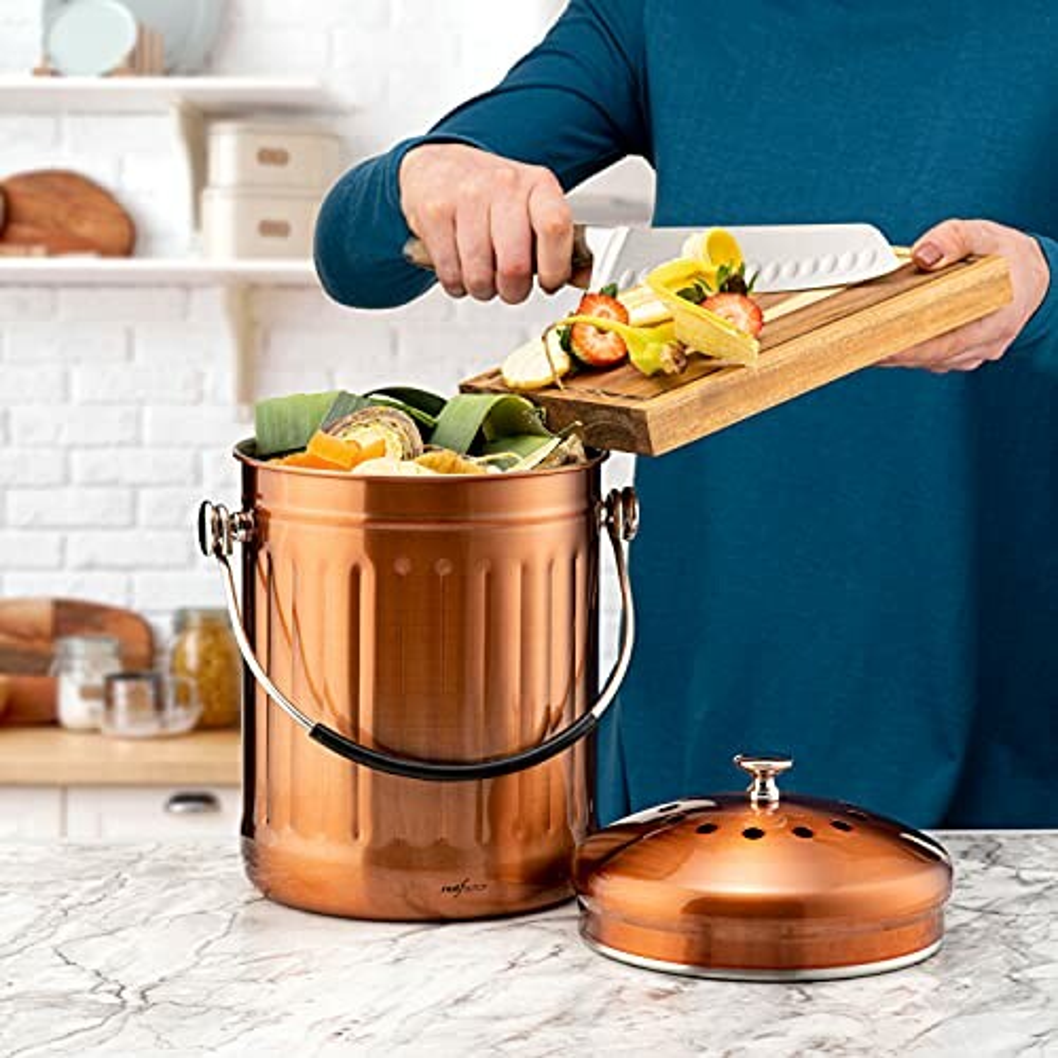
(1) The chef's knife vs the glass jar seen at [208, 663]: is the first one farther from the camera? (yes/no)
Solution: no
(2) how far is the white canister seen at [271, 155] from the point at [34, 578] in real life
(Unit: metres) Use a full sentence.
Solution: The straight-line distance between the point at [34, 578] and the white canister seen at [271, 155] is 0.66 metres.
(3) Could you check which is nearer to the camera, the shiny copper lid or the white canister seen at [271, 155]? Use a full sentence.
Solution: Between the shiny copper lid and the white canister seen at [271, 155], the one more in the foreground is the shiny copper lid.
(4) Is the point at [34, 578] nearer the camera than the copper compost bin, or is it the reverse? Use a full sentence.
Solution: Of the point at [34, 578] and the copper compost bin, the camera is closer to the copper compost bin.
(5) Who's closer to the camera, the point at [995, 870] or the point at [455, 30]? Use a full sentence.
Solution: Of the point at [995, 870] and the point at [455, 30], the one in front from the camera's view is the point at [995, 870].
